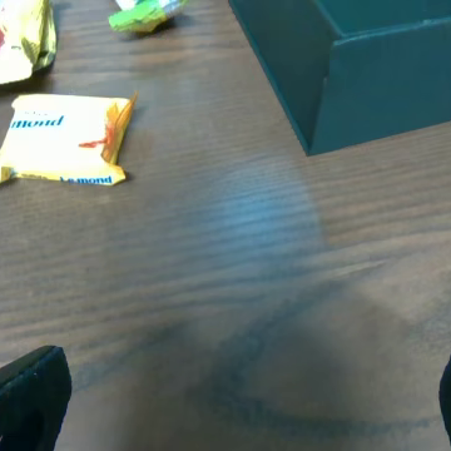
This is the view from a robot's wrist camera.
**What's the approach-axis offset to the packet located at column 62, row 144 from the fingertips?**
It's 14.1cm.

**By how much, and which way, is the packet located at column 62, row 144 off to the side of the gripper?**
Around 10.0cm left.

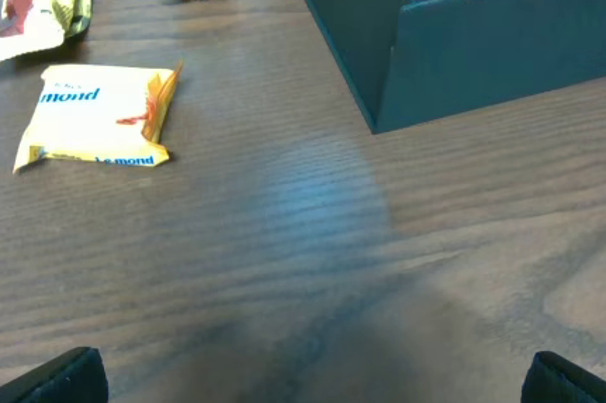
**What's the approach-axis offset to the packet located at column 97, row 121 from the fingertips?**
It's 14.0cm.

**By how much, and which way, is the packet located at column 97, row 121 off to the side of the gripper?**
Around 10.0cm left.

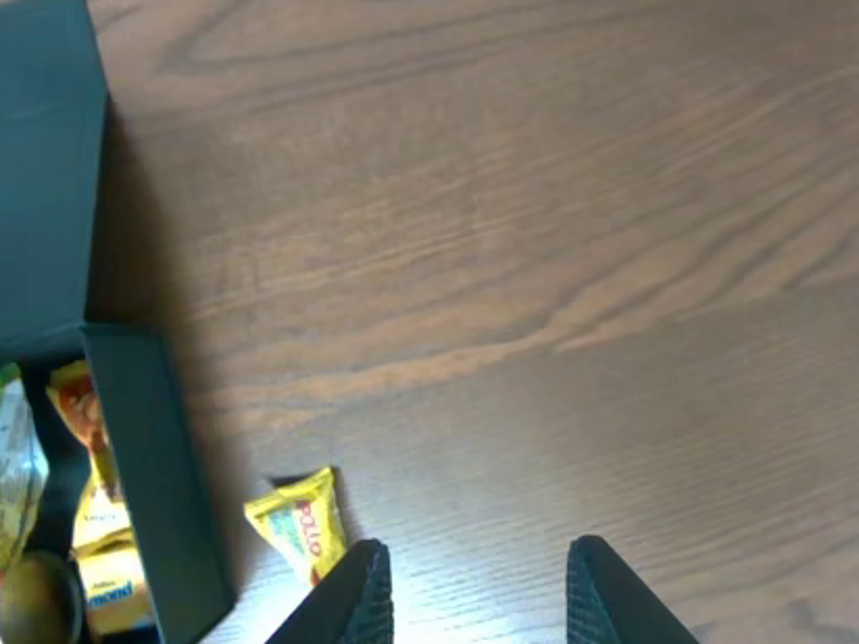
**What's the approach-axis offset to the red can located at column 11, row 615 from the fingertips?**
It's 19.6cm.

**By how much, and which way, is the red can located at column 11, row 615 off to the side of the gripper?**
Around 25.1cm left.

